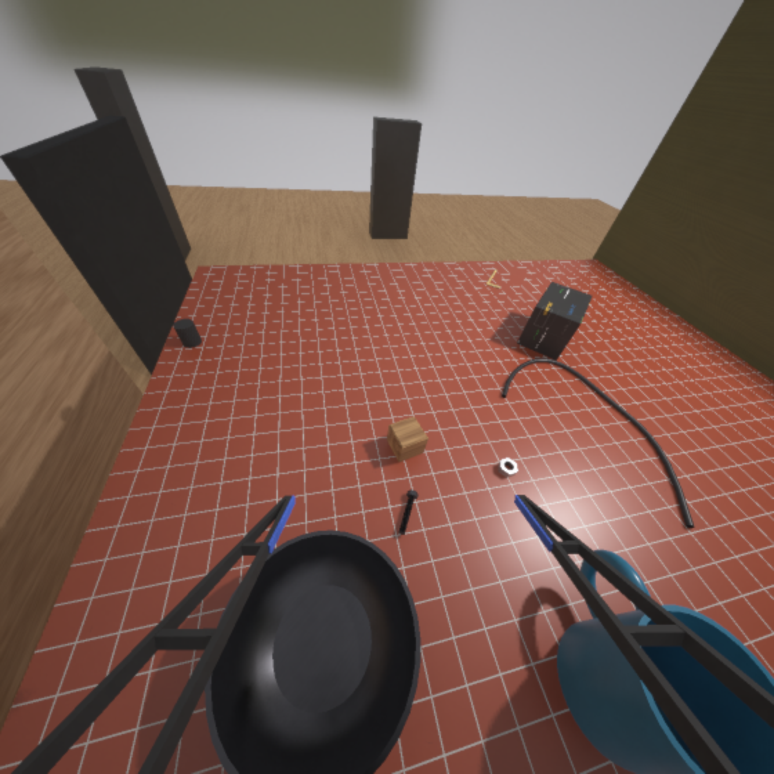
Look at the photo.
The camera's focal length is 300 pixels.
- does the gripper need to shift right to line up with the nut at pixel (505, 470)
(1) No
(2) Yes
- (2)
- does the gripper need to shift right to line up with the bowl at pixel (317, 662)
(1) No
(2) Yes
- (1)
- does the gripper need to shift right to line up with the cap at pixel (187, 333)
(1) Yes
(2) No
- (2)
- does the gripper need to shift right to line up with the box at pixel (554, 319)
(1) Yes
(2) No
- (1)
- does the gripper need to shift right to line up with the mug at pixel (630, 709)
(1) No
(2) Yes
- (2)
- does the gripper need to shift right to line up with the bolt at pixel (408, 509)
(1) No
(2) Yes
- (2)
